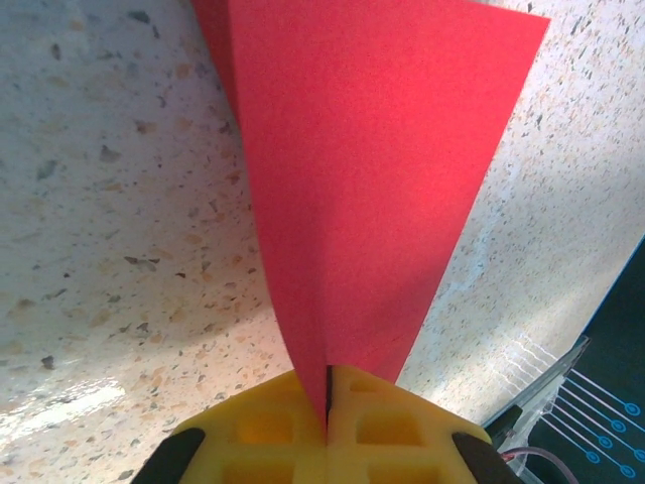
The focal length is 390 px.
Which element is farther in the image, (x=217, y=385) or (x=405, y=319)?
(x=405, y=319)

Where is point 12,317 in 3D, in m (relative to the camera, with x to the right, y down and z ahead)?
(-0.053, 0.013, 0.067)

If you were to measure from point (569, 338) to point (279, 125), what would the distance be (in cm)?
52.1

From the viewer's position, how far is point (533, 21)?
11.7 centimetres

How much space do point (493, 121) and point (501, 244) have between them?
78mm

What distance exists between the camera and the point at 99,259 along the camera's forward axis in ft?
0.235

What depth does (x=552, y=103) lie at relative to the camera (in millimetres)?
152

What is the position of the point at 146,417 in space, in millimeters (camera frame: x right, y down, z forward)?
(-44, 45, 98)

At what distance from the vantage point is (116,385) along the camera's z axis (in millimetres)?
88

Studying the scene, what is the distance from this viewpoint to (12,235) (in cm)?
6.1

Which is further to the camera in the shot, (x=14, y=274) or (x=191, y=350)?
(x=191, y=350)

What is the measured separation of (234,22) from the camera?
0.063 m

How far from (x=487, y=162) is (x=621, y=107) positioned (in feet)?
0.390

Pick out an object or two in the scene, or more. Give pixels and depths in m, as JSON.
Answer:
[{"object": "red sheet", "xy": [362, 171], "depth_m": 0.097}]

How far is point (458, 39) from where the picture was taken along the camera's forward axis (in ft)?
0.323

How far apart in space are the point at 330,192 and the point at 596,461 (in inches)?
28.17

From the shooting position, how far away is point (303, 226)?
0.301 feet

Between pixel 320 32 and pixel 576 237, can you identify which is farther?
pixel 576 237
